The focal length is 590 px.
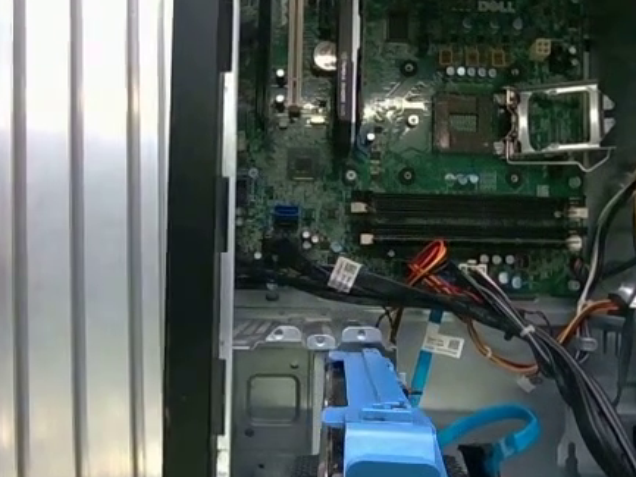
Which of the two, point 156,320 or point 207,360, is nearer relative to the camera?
point 207,360

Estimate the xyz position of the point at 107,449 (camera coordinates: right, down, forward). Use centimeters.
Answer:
(-14.7, 14.8, 40.5)

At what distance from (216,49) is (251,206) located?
16.2cm

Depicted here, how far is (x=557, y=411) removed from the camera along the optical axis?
40.9 centimetres

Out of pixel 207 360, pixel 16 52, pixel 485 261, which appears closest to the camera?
pixel 207 360

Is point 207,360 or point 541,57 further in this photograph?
point 541,57

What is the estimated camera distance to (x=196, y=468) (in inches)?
9.19

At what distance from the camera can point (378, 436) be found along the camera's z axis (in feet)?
0.383

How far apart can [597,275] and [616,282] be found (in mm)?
24

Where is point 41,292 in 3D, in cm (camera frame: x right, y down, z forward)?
(-19.2, 3.8, 40.8)

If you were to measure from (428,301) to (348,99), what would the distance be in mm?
123

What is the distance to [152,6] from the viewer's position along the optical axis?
422mm

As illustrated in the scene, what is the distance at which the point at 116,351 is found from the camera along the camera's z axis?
1.340 ft

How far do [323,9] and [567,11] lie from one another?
172mm

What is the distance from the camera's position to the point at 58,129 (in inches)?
16.29

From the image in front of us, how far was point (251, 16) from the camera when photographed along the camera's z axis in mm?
401

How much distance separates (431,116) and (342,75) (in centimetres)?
9.6

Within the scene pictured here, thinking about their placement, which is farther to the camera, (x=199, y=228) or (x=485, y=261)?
(x=485, y=261)

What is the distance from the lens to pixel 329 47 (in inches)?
15.62

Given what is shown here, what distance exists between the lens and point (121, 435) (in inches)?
15.97

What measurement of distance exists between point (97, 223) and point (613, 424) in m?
0.348

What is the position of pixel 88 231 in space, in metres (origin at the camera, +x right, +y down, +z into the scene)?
(-0.160, -0.005, 0.412)

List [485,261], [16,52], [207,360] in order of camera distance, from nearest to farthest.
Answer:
[207,360]
[485,261]
[16,52]
